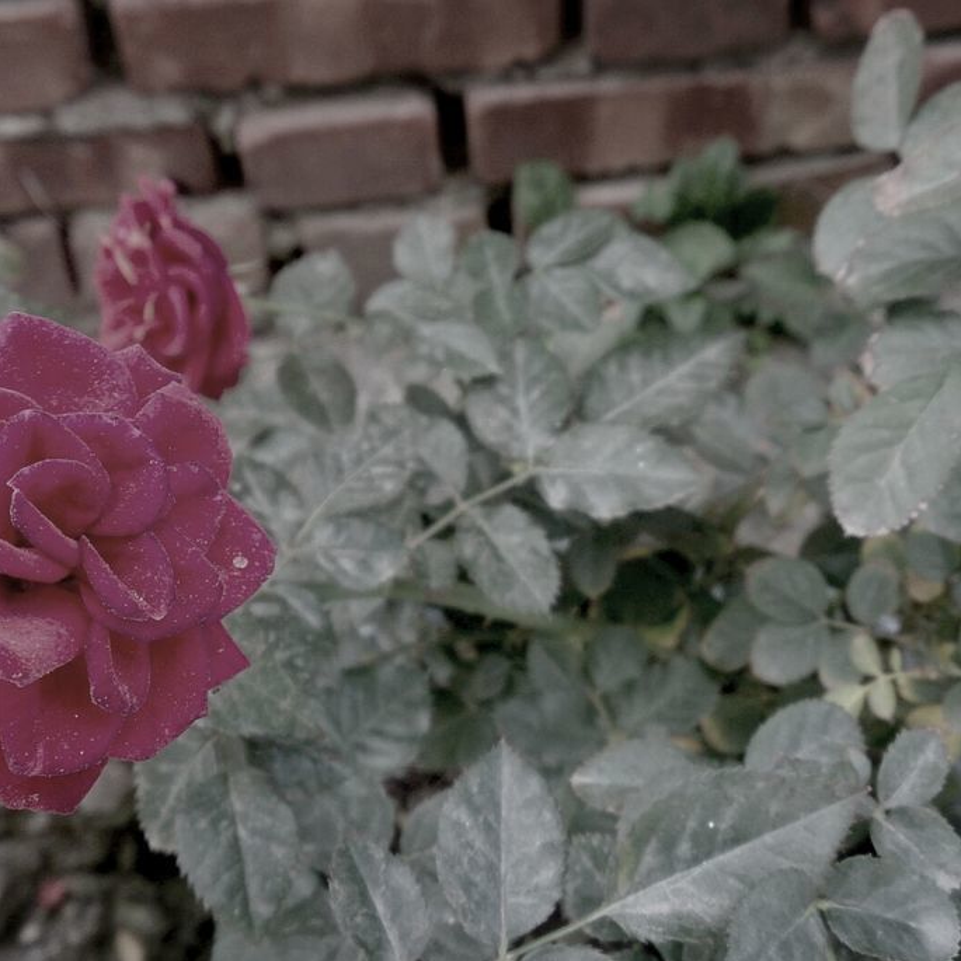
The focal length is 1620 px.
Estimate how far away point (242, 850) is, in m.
0.38
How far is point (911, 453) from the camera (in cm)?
39.0
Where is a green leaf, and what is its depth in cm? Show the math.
Location: (721, 848)
Opposite edges: (605, 909), (863, 794)
Apparent span = sqrt((863 - 605)^2 + (909 - 794)^2) = 282 px
Actual span: about 5.6 cm
Distance from the camera = focal length * actual span / apparent span = 1620 * 5.6 / 282 = 32.2 cm
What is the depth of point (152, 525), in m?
0.29
